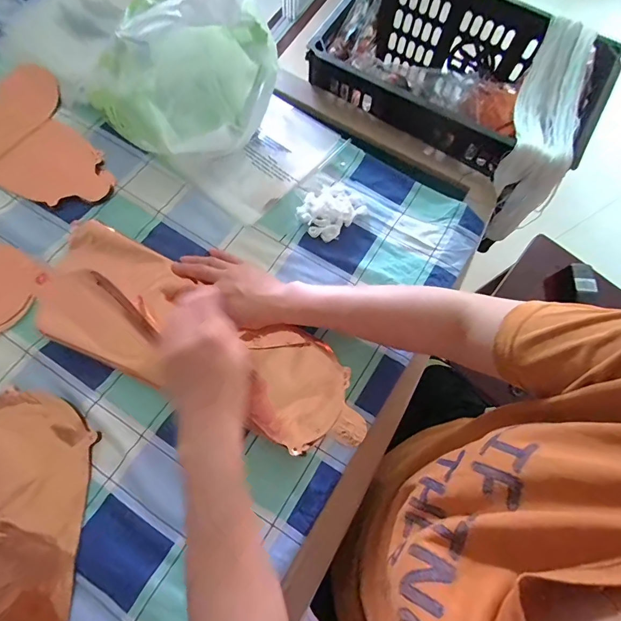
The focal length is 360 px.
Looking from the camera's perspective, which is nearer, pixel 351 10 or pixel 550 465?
pixel 550 465

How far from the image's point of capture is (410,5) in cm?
71.8

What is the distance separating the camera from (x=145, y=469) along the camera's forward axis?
40.3 centimetres

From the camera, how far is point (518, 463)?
0.902 ft

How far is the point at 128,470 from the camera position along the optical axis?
1.315ft

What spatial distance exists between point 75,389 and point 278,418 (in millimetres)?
237

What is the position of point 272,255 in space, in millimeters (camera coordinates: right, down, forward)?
(-52, -74, 499)

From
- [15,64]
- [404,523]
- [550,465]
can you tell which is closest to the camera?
[550,465]

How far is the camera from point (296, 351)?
0.455m

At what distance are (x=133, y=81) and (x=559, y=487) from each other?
59.0 cm

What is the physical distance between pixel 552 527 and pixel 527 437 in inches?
2.88

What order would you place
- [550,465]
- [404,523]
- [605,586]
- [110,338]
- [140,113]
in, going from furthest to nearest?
[140,113], [110,338], [404,523], [550,465], [605,586]

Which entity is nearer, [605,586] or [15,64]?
[605,586]

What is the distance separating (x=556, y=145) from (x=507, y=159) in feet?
0.212

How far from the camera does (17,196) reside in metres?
0.501

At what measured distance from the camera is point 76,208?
504 millimetres

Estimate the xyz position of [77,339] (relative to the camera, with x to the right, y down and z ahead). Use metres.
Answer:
(-0.267, 0.034, 0.419)

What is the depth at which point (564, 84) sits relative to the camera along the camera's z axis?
0.595m

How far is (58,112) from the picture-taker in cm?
55.8

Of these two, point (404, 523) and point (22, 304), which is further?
point (22, 304)

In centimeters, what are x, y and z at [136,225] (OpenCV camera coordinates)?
(-24.0, -11.7, 50.4)

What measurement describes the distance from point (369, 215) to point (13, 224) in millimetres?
483

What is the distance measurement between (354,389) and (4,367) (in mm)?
414
